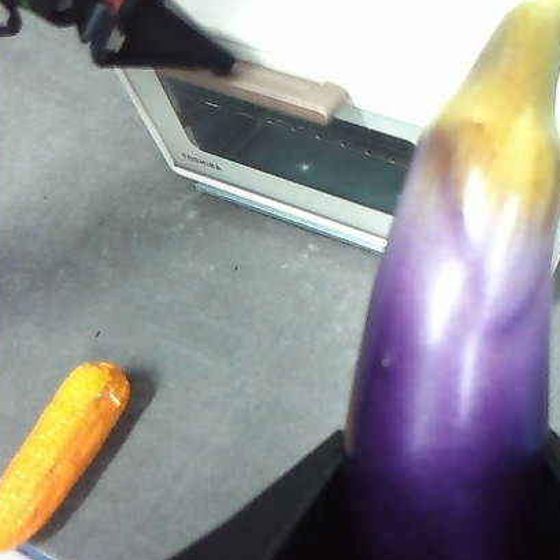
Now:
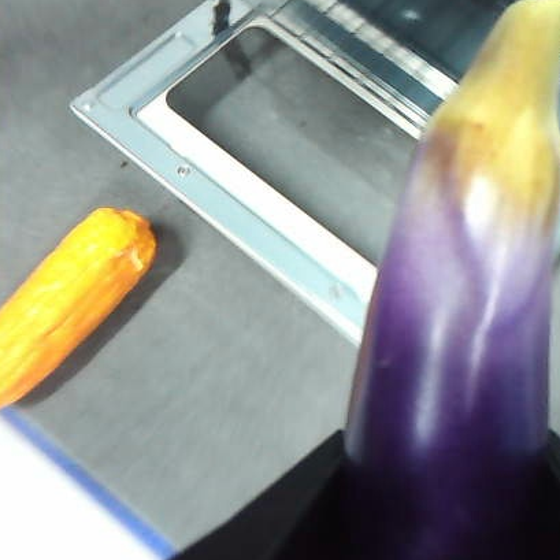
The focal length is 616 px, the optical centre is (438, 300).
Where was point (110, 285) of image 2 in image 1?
[96, 422]
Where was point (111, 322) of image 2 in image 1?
[103, 456]
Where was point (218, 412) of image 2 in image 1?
[201, 506]
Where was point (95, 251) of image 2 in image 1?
[79, 396]
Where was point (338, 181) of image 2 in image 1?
[270, 300]
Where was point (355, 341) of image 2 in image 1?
[305, 419]
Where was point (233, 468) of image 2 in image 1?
hidden
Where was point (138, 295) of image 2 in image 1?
[122, 429]
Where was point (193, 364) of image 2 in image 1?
[175, 473]
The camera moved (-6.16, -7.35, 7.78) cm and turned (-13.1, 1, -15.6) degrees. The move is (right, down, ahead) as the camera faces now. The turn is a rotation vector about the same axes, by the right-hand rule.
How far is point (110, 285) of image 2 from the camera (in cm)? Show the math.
Match in image 1: (96, 422)
Lens distortion: small
Corrected for the turn = (96, 422) rotated by (13.1, -1, 15.6) degrees = (81, 184)
Disparity in y = 184 − 285 = -101 px
Pixels from centre = 184 − 300 = -116 px
Depth = (focal length × move down − pixels from centre × move ahead) ÷ disparity = (616 × (-7.35) − (-116) × 7.78) ÷ (-101) = (-4527.6 − (-902.48)) ÷ (-101) = -3625.12 ÷ (-101) = 35.9 cm
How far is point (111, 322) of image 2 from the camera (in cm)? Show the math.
Match in image 1: (103, 456)
Lens distortion: small
Corrected for the turn = (103, 456) rotated by (13.1, -1, 15.6) degrees = (83, 219)
Disparity in y = 219 − 322 = -103 px
Pixels from centre = 219 − 300 = -81 px
Depth = (focal length × move down − pixels from centre × move ahead) ÷ disparity = (616 × (-7.35) − (-81) × 7.78) ÷ (-103) = (-4527.6 − (-630.18)) ÷ (-103) = -3897.42 ÷ (-103) = 37.8 cm
